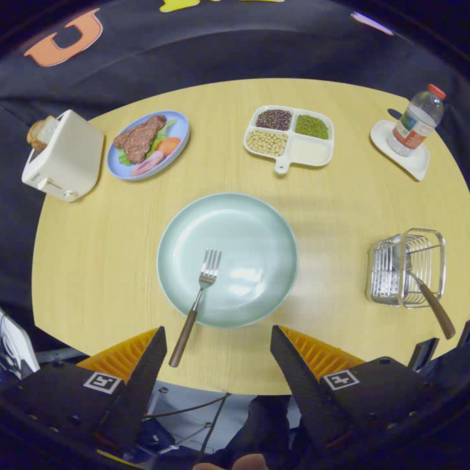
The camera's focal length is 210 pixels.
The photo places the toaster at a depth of 28.4 cm.
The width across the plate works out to 20.0 cm.
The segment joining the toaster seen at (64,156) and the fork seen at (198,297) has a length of 38.4 cm.
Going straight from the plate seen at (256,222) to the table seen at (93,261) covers 31.7 cm.
